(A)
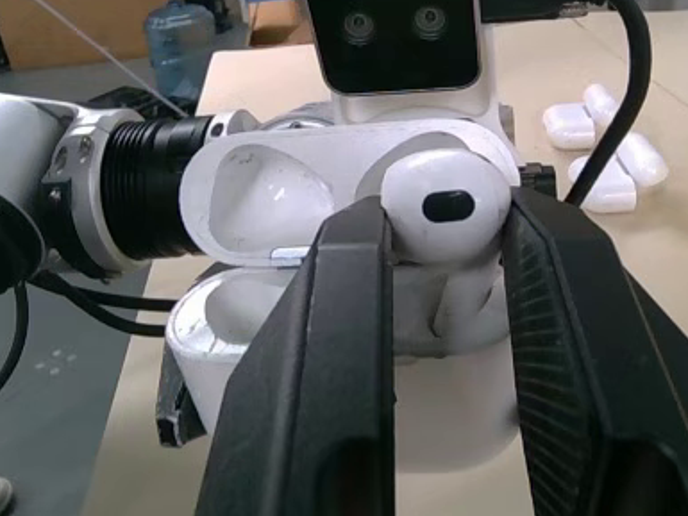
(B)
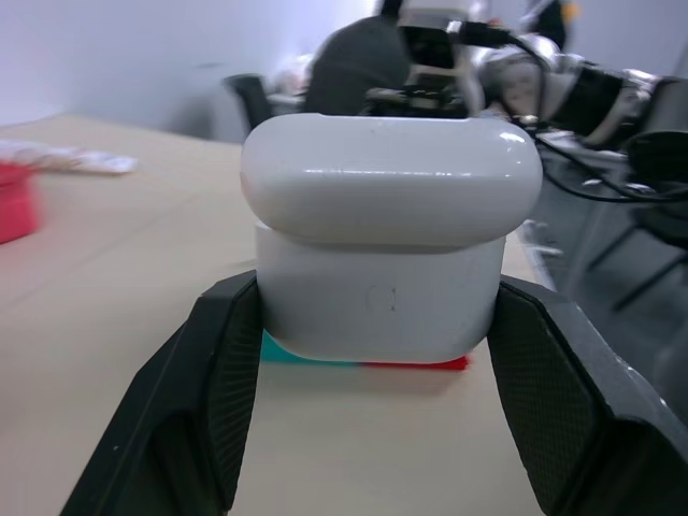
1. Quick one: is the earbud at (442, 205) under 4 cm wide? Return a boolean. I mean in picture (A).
True
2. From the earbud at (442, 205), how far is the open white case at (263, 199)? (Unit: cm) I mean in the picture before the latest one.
6.2 cm
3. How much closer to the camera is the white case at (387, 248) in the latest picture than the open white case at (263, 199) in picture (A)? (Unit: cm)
6.6 cm
